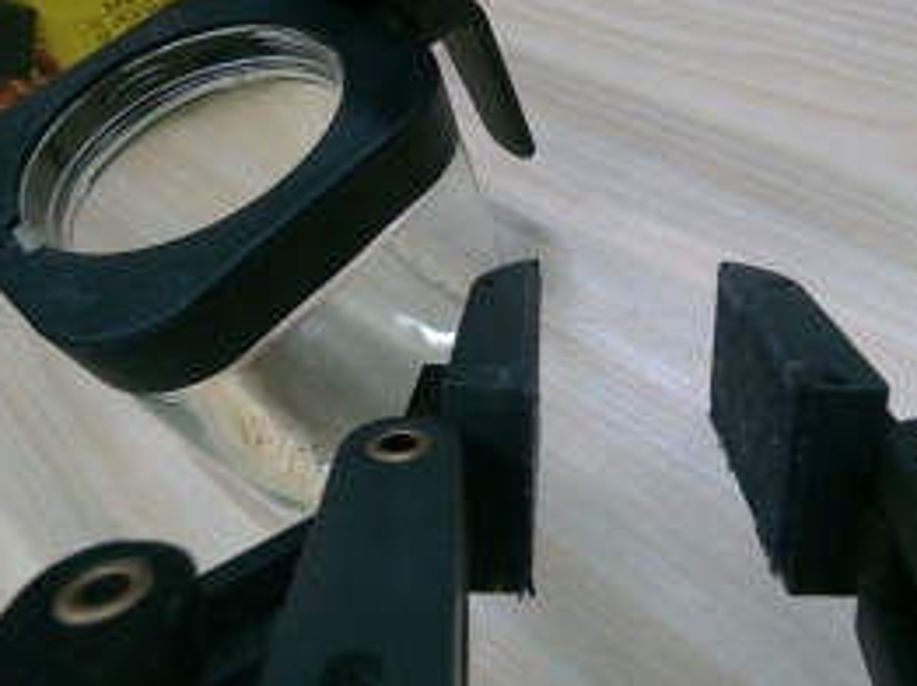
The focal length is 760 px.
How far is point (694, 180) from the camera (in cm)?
21.4
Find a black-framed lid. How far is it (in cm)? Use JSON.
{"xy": [159, 309], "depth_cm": 10.3}
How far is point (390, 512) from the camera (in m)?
0.062
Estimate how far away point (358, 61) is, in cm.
13.1
